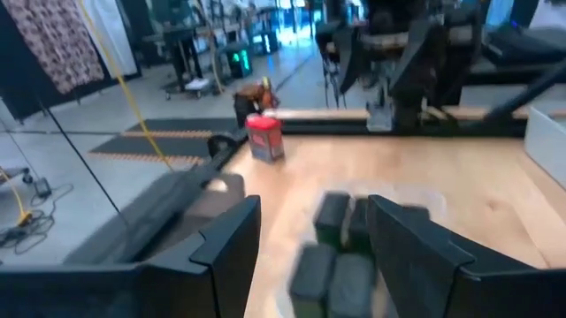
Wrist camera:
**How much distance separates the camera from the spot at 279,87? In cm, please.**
388.1 cm

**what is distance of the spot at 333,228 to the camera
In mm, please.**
288 mm

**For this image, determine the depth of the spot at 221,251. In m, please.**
0.067 m

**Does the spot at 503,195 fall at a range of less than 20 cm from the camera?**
no

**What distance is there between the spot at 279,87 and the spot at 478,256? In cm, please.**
396.0 cm

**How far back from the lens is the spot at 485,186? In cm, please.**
44.2 cm

